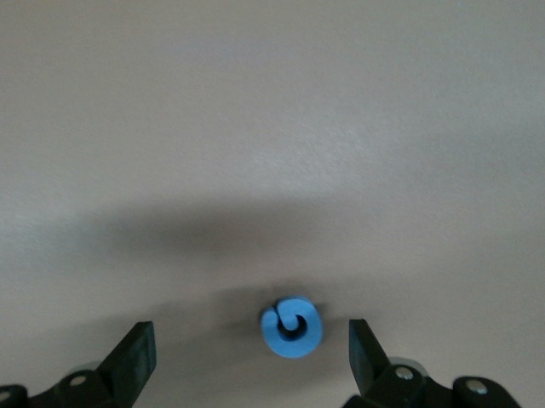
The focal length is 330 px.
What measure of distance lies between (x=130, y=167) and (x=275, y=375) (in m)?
0.137

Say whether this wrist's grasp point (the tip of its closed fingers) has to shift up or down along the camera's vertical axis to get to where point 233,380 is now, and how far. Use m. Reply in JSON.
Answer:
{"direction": "down", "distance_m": 0.036}

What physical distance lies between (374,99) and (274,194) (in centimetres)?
7.3

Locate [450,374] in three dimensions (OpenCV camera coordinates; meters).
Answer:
(0.098, 0.094, 0.181)

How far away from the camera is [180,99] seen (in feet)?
0.564

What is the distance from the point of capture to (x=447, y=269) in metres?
0.179

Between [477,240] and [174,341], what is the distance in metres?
0.174

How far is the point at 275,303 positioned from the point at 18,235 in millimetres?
141

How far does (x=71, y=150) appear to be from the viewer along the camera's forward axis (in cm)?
17.2

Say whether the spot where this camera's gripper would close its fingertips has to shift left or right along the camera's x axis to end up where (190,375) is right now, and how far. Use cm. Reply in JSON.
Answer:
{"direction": "left", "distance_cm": 3.5}

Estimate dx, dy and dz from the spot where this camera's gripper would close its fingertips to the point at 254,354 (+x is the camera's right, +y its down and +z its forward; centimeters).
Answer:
(0.0, 2.2, 1.5)

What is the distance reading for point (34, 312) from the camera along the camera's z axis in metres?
0.175

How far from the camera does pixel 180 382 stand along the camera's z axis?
0.587 ft

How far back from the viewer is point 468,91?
17.5cm

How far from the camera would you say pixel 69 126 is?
171 millimetres

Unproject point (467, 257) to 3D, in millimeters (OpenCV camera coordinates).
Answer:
(105, 29, 179)

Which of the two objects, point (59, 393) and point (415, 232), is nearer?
point (59, 393)

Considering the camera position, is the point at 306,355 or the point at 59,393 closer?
the point at 59,393

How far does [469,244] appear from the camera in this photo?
0.585 feet

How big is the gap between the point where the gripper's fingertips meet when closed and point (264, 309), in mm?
16

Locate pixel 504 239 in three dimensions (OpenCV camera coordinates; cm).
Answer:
(12.6, 1.9, 17.9)

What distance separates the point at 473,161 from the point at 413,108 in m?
0.044

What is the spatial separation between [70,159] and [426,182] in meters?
0.189

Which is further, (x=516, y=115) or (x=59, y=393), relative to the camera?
(x=516, y=115)

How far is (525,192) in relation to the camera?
0.178m
